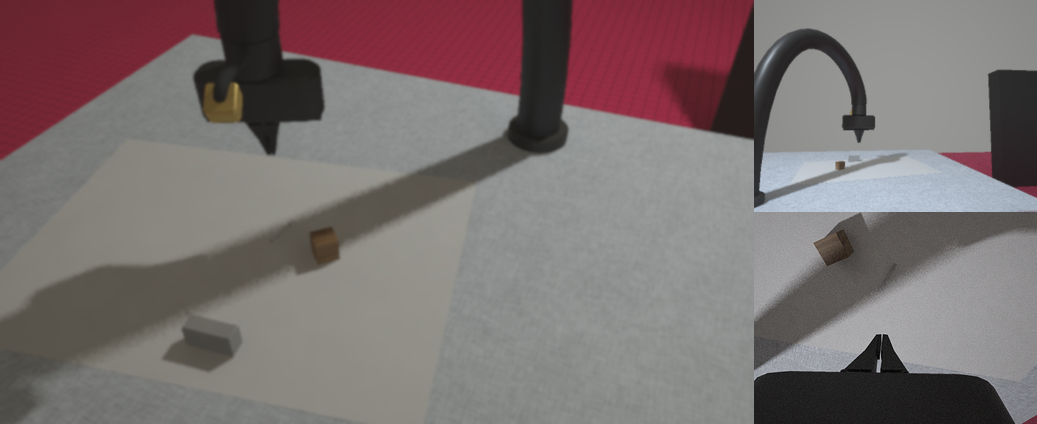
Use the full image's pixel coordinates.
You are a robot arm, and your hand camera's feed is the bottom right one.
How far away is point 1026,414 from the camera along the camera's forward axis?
431 mm

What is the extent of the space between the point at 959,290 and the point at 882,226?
0.14m

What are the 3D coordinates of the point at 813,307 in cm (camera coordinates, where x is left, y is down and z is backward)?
(12.9, -1.7, -26.7)

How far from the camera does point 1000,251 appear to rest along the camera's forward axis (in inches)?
8.63

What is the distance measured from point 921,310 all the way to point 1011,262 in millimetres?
135

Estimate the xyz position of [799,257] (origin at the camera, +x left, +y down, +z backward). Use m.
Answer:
(0.129, -0.081, -0.226)

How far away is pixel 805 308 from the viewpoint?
26.9 centimetres

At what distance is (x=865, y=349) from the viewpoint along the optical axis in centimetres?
12.8

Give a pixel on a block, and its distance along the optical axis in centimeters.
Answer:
[834, 247], 18.9 centimeters

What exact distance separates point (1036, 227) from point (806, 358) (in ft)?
1.35

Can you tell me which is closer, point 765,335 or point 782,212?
point 782,212

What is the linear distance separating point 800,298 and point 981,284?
0.27 metres

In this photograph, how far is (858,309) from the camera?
0.27 metres

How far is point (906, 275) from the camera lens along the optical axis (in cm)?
23.8

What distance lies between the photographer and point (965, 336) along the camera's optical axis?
0.972 feet

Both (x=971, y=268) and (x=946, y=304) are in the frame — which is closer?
(x=971, y=268)

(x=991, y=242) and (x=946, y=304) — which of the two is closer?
(x=991, y=242)

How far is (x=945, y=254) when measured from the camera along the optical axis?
8.72 inches
